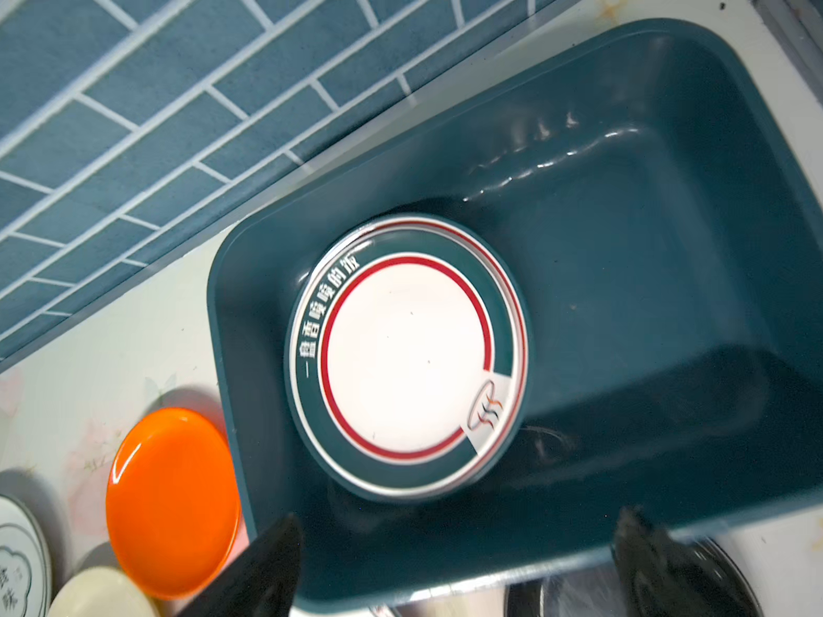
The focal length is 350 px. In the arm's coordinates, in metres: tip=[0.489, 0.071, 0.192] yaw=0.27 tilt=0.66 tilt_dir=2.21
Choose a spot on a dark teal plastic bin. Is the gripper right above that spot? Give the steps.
Dark teal plastic bin: at (703, 326)
Spot straight below the gripper: (507, 441)
Error right in the picture ≈ 0.129 m
Error up in the picture ≈ 0.071 m
Picture right, in the arm's axes = (cos(yaw), sin(yaw)) = (cos(0.27), sin(0.27)) = (0.964, 0.267)
Picture up, in the arm's axes = (-sin(yaw), cos(yaw)) = (-0.267, 0.964)
Move = error right × picture right + error up × picture up = 0.129 × (0.964, 0.267) + 0.071 × (-0.267, 0.964) = (0.105, 0.103) m
Goal = tip + move = (0.489, 0.071) + (0.105, 0.103) = (0.594, 0.174) m
Distance to move = √(0.105² + 0.103²) = 0.147 m
Lined up (within 0.02 m)? 0.147 ≥ 0.02, so no
